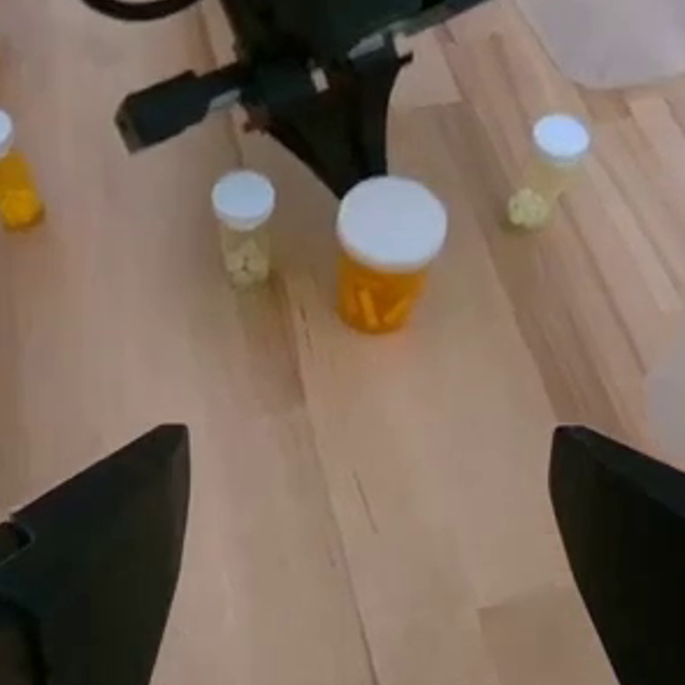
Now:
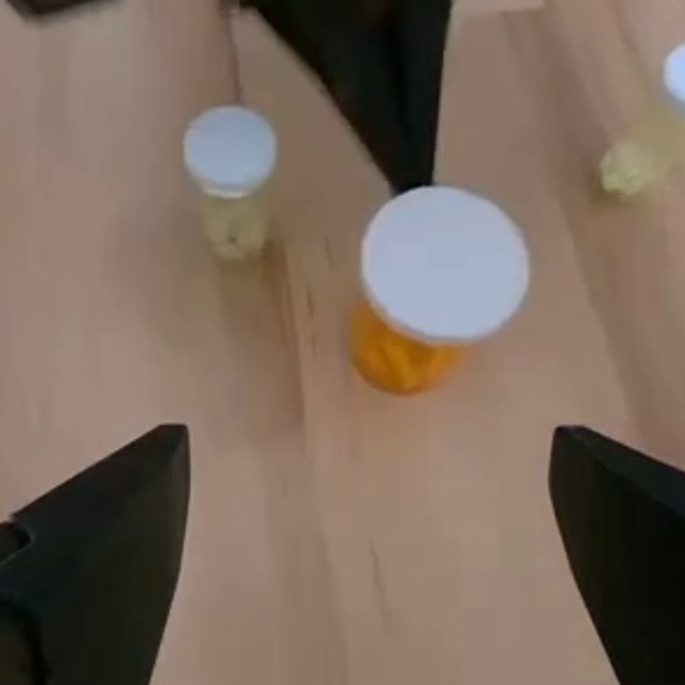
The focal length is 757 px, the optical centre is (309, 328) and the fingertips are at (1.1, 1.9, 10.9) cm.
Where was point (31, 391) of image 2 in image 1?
[105, 381]
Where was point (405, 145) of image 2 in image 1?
[363, 173]
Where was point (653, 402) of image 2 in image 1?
[558, 367]
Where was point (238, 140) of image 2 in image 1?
[248, 191]
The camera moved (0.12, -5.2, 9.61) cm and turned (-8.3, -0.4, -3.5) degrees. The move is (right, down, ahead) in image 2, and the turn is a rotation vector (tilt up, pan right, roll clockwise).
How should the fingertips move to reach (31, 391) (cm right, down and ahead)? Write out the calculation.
Same point in image 1: (105, 381)
Lens distortion: small
Corrected for the turn = (105, 381) rotated by (8.3, 0.4, 3.5) degrees = (111, 259)
Shift in y = 259 - 391 = -132 px
Pixels from centre = 259 - 328 = -69 px
Depth = (focal length * move down - pixels from centre * move ahead) / shift = (757 * (-5.2) - (-69) * 9.61) / (-132) = (-3936.4 - (-663.09)) / (-132) = -3273.31 / (-132) = 24.8 cm
Right of the camera = (x - centre x) * depth / focal length = (31 - 309) * 24.8 / 757 = -9.1 cm
Down from the camera = (y - centre y) * depth / focal length = (391 - 328) * 24.8 / 757 = 2.1 cm
From the fingertips = (right, down, depth) - fingertips = (-9.1, 2.1, 24.8) - (1.1, 1.9, 10.9) = (-10.2, 0.2, 13.9) cm
Between the fingers? no
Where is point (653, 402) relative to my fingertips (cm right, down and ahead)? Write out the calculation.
Same point in image 1: (558, 367)
Lens distortion: small
Corrected for the turn = (558, 367) rotated by (8.3, 0.4, 3.5) degrees = (565, 273)
Shift in y = 273 - 402 = -129 px
Pixels from centre = 273 - 328 = -55 px
Depth = (focal length * move down - pixels from centre * move ahead) / shift = (757 * (-5.2) - (-55) * 9.61) / (-129) = (-3936.4 - (-528.55)) / (-129) = -3407.85 / (-129) = 26.4 cm
Right of the camera = (x - centre x) * depth / focal length = (653 - 309) * 26.4 / 757 = 12.0 cm
Down from the camera = (y - centre y) * depth / focal length = (402 - 328) * 26.4 / 757 = 2.6 cm
From the fingertips = (right, down, depth) - fingertips = (12.0, 2.6, 26.4) - (1.1, 1.9, 10.9) = (10.9, 0.7, 15.5) cm
Between the fingers? no
